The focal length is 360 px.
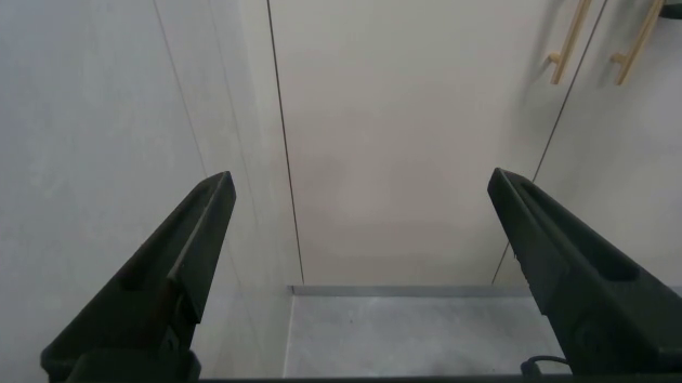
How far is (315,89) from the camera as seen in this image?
1.515 ft

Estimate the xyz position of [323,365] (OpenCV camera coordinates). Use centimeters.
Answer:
(-3.7, 36.0, 72.2)

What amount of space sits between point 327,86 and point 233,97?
0.468 ft

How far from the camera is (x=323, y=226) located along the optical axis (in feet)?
2.05

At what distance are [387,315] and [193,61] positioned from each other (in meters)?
0.70

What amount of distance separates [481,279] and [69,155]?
2.427 feet

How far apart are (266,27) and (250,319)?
0.36 meters

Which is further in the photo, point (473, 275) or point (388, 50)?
point (473, 275)

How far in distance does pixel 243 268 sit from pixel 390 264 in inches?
14.36

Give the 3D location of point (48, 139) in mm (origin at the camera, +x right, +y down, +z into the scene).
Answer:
(-116, -21, 138)

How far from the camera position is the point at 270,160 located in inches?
20.88

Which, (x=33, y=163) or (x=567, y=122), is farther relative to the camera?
(x=567, y=122)

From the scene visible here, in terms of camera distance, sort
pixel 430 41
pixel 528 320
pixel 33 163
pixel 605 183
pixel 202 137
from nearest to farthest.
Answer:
pixel 33 163 < pixel 202 137 < pixel 430 41 < pixel 605 183 < pixel 528 320

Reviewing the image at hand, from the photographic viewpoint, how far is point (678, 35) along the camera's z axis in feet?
1.41

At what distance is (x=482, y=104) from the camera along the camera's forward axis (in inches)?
19.05

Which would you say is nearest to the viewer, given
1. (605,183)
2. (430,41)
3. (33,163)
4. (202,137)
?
(33,163)

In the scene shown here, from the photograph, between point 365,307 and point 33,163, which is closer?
point 33,163

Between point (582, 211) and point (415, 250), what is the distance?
29.5cm

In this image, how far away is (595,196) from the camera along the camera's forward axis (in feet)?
1.91

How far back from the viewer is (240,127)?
1.279ft

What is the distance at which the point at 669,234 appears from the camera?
0.64 meters

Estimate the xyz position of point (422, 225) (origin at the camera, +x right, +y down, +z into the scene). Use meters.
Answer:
(0.145, 0.061, 0.628)

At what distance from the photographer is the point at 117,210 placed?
180 millimetres
